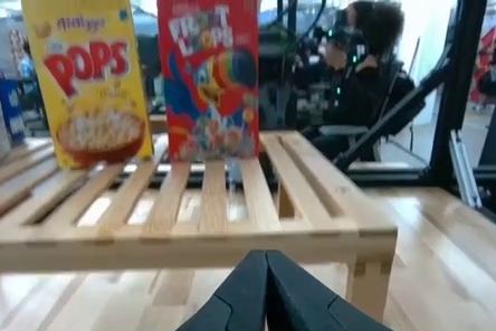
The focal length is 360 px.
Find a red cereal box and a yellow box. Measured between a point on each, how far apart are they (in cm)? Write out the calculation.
Red cereal box: pixel (206, 27), depth ≈ 25.5 cm
Yellow box: pixel (82, 35), depth ≈ 25.9 cm
Offset across the image ≈ 9.0 cm
Depth offset = 25.9 − 25.5 = 0.4 cm
Straight-line distance = √(offset across the image² + depth offset²) = √(9.0² + 0.4²) = 9.0 cm
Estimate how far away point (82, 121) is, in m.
0.273
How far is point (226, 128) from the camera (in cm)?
28.1
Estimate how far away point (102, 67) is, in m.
0.268
